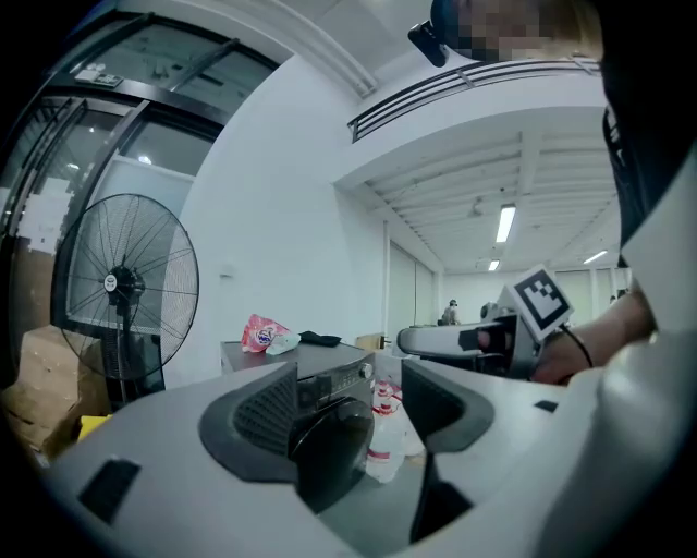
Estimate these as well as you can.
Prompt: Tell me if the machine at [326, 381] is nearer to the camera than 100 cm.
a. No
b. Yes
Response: b

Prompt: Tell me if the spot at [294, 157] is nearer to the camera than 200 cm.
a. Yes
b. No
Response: a

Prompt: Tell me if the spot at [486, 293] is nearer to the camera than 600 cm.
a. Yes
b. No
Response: a

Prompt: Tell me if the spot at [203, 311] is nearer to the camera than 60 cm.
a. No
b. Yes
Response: a

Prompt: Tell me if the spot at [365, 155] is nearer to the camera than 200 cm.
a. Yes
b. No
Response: a

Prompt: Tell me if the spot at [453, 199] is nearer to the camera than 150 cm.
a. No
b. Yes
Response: a

